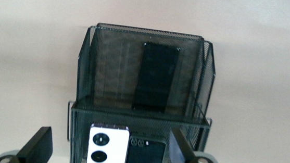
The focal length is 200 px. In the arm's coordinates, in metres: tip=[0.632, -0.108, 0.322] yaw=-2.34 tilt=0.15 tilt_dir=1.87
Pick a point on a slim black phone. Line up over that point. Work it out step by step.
Slim black phone: at (156, 75)
Where the gripper would land: (129, 52)
Gap right in the image ≈ 0.063 m
Gap up in the image ≈ -0.056 m
Image right, in the arm's axes = (cos(yaw), sin(yaw)) = (cos(-2.34), sin(-2.34)) = (-0.696, -0.718)
Image up, in the arm's axes = (-sin(yaw), cos(yaw)) = (0.718, -0.696)
Move = gap right × image right + gap up × image up = 0.063 × (-0.696, -0.718) + (-0.056) × (0.718, -0.696) = (-0.084, -0.006) m
Goal = tip + move = (0.632, -0.108) + (-0.084, -0.006) = (0.548, -0.114) m
Distance to move = √((-0.084)² + (-0.006)²) = 0.084 m
Lined up before the move (within 0.02 m)? 0.084 ≥ 0.02, so no
